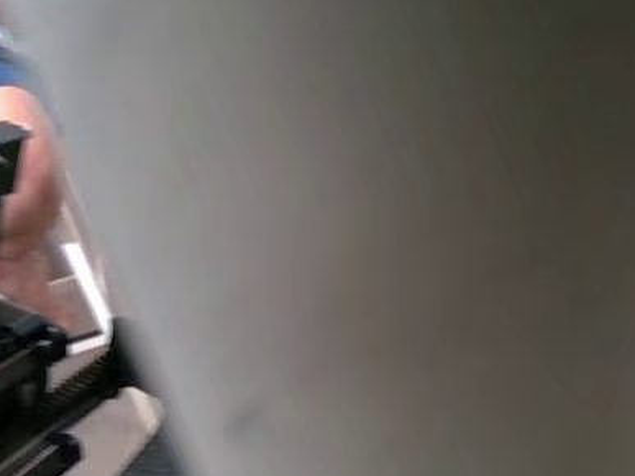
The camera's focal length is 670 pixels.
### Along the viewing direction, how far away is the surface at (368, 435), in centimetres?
5.6cm.

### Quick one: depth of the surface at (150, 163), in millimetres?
54mm.

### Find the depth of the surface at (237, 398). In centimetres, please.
6.0cm.

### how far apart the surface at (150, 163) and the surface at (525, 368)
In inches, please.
1.3in.

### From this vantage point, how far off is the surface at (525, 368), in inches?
2.1in.

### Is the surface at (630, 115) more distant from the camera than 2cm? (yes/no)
Yes.

